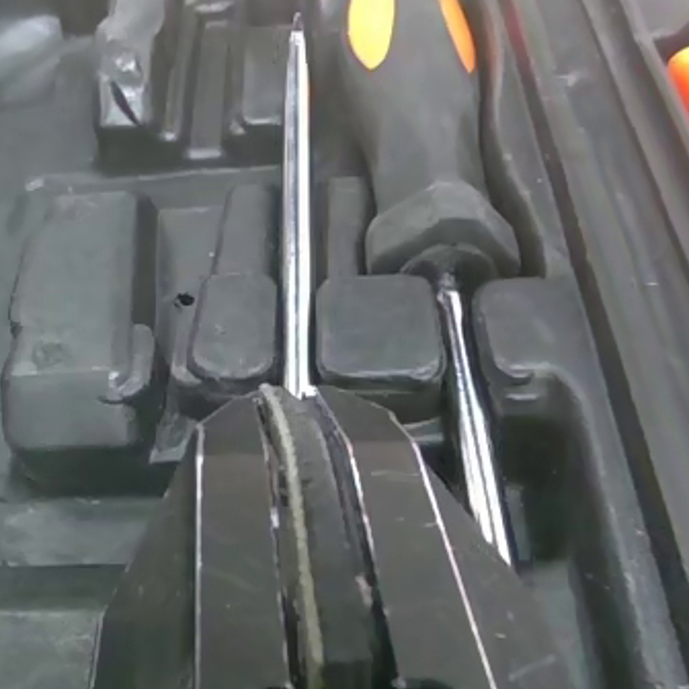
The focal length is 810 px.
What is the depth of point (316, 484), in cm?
7.5
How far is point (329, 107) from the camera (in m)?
0.155
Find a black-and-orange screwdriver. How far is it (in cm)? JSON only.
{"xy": [437, 228], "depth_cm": 12.5}
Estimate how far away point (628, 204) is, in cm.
12.0
